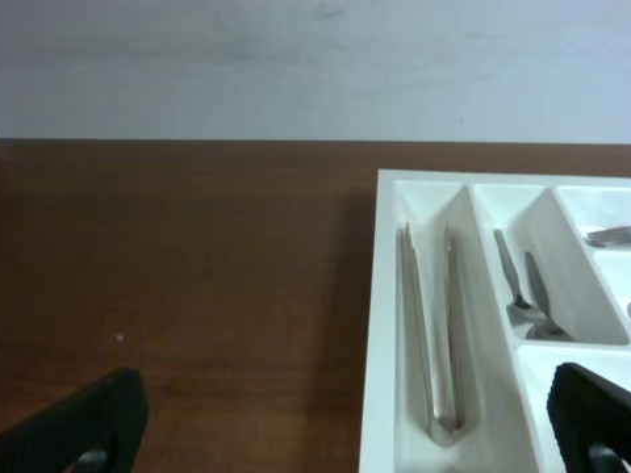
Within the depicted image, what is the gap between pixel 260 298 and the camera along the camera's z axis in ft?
1.240

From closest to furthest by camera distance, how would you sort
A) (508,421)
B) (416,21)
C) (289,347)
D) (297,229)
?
(508,421) → (289,347) → (297,229) → (416,21)

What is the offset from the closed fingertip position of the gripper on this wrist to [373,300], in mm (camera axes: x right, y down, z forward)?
(35, 11, 205)

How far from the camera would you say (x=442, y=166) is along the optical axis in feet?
1.795

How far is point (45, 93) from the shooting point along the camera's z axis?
2.073ft

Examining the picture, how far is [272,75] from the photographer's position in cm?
57.9

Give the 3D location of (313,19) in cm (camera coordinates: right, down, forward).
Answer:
(-0.2, -26.9, 52.9)

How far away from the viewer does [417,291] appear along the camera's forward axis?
370 mm

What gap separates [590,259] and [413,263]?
14.9cm

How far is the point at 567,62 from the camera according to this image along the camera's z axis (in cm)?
52.1

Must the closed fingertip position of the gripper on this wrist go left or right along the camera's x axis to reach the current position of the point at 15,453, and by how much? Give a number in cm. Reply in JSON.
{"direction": "left", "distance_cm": 5.0}

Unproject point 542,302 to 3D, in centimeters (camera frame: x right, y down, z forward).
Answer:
(19.6, 5.7, 35.3)

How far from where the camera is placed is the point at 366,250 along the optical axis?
421 millimetres

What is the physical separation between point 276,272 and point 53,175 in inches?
14.46

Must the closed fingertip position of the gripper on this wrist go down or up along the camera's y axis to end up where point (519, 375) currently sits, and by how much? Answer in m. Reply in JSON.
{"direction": "down", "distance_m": 0.050}

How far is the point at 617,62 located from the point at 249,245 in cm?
51.6

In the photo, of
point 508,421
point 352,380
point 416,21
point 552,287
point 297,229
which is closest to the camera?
point 508,421

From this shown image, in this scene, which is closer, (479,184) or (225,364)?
(225,364)

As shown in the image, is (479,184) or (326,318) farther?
(479,184)

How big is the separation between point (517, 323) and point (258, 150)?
413 mm

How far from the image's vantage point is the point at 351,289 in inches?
14.93

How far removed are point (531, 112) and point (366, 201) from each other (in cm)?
28.5

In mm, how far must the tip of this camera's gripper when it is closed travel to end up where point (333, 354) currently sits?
239

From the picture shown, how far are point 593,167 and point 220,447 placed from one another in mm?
542

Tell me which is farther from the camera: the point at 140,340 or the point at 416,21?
the point at 416,21

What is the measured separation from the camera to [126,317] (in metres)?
0.372

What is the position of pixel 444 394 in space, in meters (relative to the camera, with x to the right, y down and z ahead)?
(0.091, 0.111, 0.291)
